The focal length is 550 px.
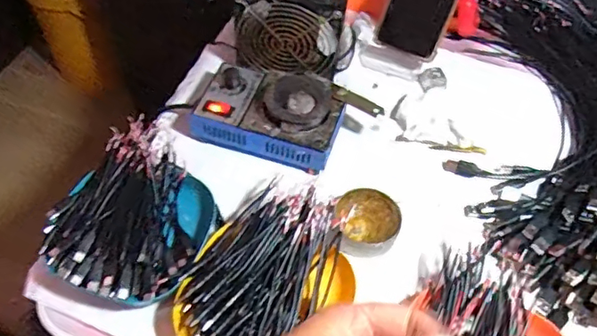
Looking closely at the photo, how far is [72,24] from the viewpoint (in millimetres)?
1289

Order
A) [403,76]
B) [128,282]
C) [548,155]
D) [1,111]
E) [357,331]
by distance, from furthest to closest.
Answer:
[1,111], [403,76], [548,155], [128,282], [357,331]

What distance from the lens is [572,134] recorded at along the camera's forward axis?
62.8 cm

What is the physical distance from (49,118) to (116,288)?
1116mm

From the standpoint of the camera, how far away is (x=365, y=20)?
2.254ft

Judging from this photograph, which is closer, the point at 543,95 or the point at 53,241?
the point at 53,241

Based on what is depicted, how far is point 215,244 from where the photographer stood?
0.486 m

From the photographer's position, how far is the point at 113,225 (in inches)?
19.29

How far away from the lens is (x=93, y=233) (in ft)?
1.576

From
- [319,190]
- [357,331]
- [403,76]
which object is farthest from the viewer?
[403,76]

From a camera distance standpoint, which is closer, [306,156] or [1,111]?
[306,156]

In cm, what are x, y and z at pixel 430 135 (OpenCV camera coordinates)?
(14.6, -3.6, 60.9)

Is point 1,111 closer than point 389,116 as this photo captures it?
No

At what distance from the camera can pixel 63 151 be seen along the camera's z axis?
1.473 metres

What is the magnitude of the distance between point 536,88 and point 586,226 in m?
0.217

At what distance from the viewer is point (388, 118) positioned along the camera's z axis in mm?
634

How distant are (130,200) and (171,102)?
16.4 centimetres

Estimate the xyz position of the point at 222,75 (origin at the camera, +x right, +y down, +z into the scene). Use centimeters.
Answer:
(-8.4, -10.2, 60.1)

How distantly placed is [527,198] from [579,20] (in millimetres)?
278

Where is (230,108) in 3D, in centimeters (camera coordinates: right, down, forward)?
(-7.2, -6.3, 57.8)

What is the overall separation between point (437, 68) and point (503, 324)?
0.322 meters

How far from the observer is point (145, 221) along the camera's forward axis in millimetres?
502

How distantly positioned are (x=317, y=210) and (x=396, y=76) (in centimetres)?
26.1
